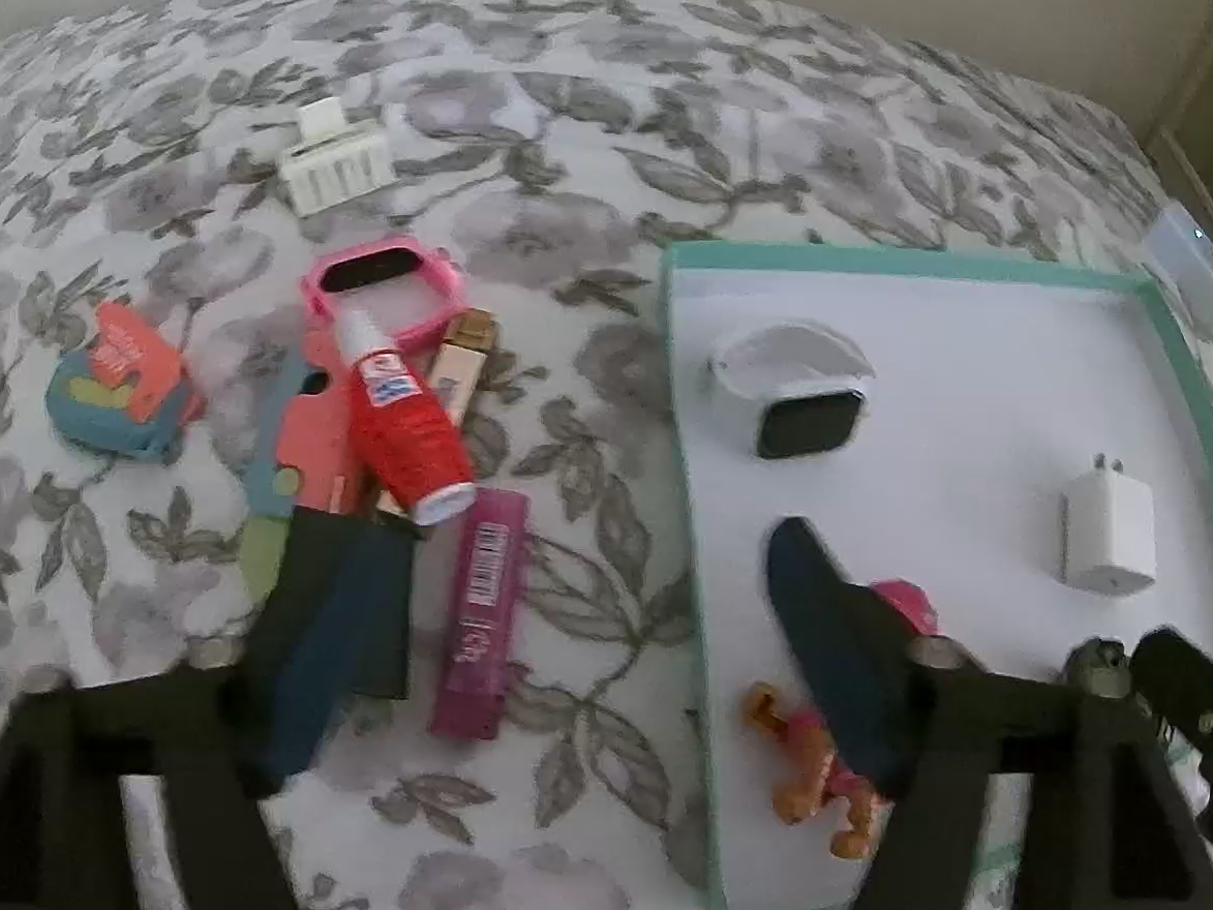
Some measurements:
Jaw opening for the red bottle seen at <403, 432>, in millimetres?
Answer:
approximately 28 mm
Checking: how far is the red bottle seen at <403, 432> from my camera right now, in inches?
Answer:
approximately 7.0 in
